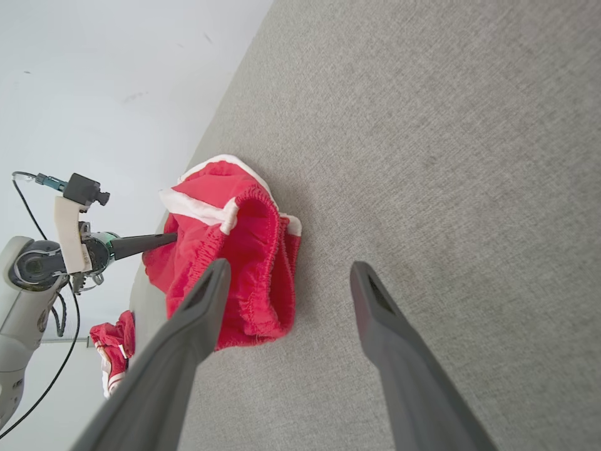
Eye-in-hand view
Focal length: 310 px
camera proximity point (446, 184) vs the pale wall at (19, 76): point (446, 184)
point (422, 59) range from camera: 15.0 cm
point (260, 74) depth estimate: 30.0 cm
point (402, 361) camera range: 7.0 cm
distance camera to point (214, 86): 57.8 cm
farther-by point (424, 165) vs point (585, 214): 4.7 cm
